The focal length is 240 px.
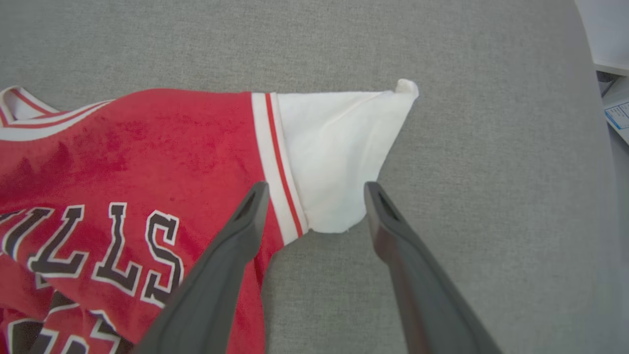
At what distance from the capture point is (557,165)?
0.199 metres

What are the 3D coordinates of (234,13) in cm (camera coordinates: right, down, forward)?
(-6.8, -13.9, 20.2)

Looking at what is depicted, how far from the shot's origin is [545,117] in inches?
8.12

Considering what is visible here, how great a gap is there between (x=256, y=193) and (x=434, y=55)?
0.670 feet

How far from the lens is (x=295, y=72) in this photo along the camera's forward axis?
193mm

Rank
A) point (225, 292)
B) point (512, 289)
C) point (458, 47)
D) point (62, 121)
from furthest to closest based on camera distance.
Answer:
point (458, 47) → point (512, 289) → point (62, 121) → point (225, 292)

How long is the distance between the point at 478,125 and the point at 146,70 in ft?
0.902

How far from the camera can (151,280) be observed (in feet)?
0.482

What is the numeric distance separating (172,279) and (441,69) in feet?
0.860

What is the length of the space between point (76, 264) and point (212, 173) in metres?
0.095

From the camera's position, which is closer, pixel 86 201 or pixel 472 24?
pixel 86 201

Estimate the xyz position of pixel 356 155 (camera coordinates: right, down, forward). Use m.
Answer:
(0.029, -0.013, 0.161)

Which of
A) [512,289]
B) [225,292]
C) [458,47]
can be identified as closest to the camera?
[225,292]

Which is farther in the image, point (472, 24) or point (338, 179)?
point (472, 24)

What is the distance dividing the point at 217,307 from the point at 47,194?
0.181 meters

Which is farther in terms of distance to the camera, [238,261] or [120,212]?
[120,212]

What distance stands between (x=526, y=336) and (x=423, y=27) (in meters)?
0.269

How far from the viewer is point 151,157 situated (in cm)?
15.7

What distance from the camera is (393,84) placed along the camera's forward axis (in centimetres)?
19.7

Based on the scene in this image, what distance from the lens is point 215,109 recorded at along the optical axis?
0.490 feet

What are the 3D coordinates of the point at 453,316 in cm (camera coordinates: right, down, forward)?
(3.4, 3.5, 5.7)

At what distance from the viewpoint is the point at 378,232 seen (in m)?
0.084

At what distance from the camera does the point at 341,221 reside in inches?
6.42
